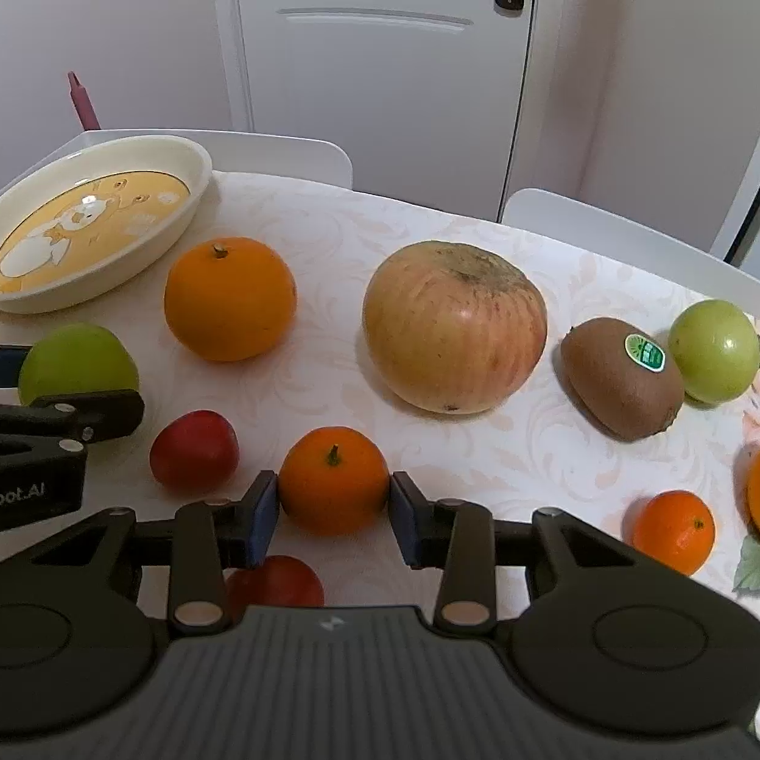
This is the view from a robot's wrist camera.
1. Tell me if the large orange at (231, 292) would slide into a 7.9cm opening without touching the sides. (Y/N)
Y
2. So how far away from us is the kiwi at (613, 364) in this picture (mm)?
Somewhere near 167mm.
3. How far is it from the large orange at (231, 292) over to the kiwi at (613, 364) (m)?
Approximately 0.165m.
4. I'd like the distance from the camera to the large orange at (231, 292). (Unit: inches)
About 7.2in.
